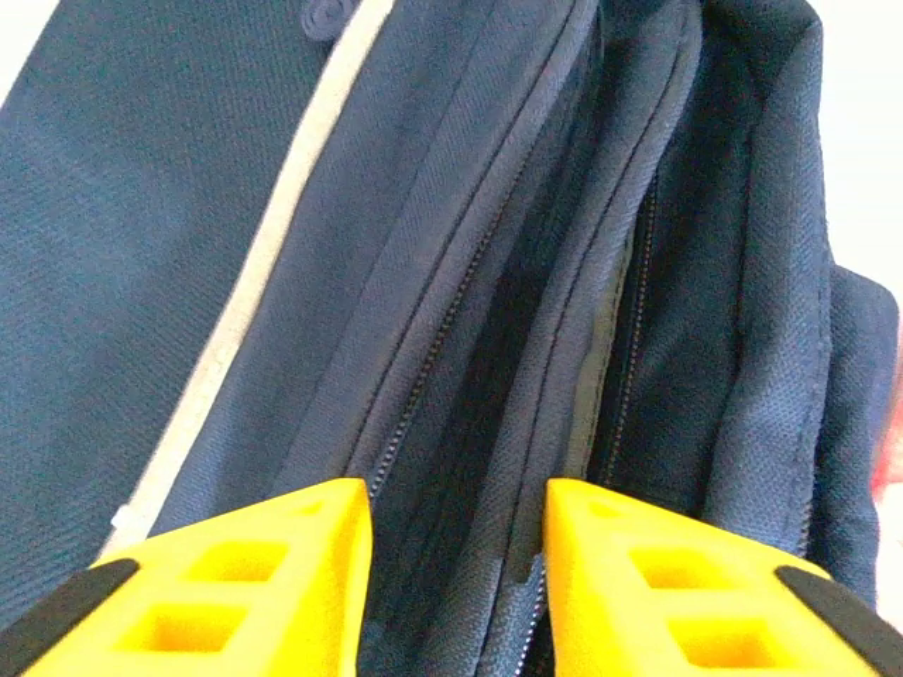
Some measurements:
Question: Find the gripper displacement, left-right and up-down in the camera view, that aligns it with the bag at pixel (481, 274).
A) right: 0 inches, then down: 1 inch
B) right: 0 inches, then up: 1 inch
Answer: B

